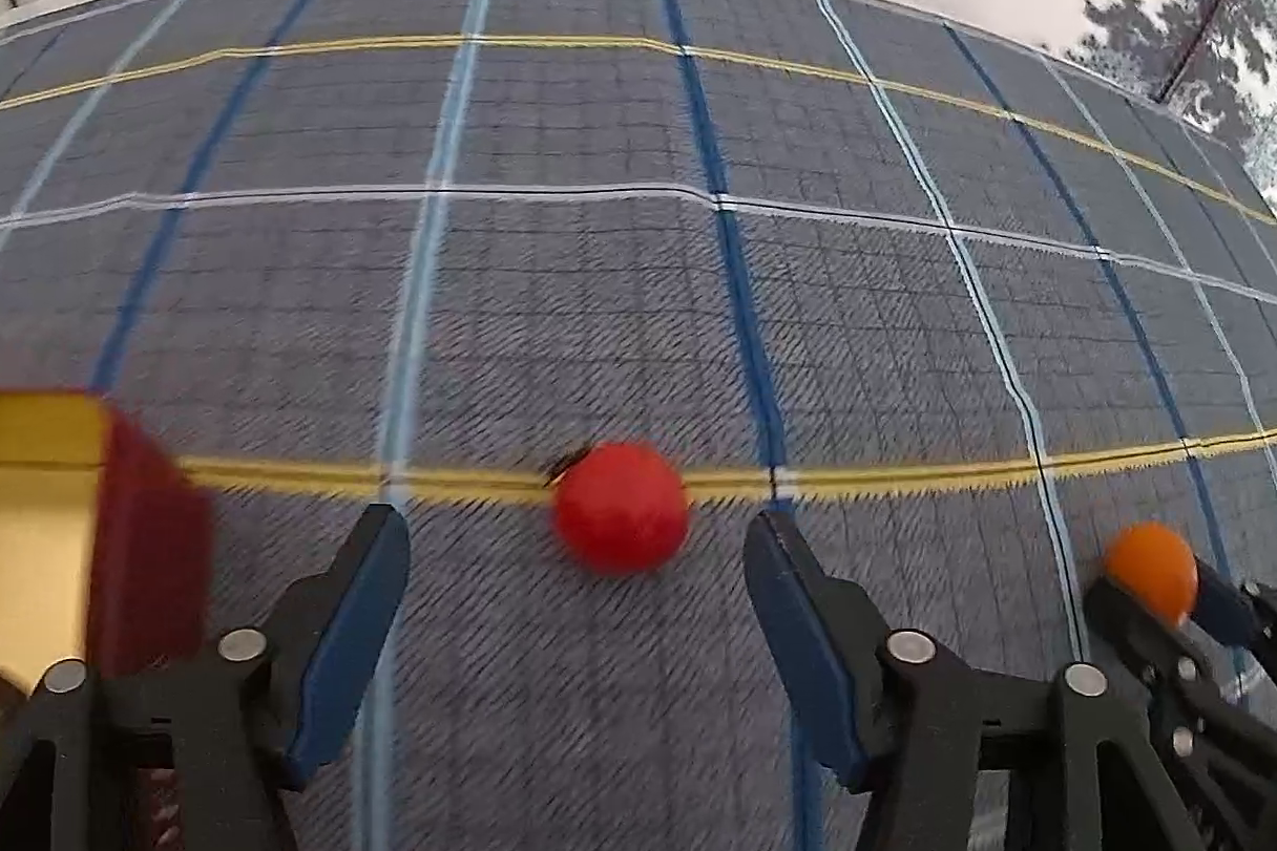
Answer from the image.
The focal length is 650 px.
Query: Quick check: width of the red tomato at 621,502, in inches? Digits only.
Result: 1.2
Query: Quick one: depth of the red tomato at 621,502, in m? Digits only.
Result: 0.138
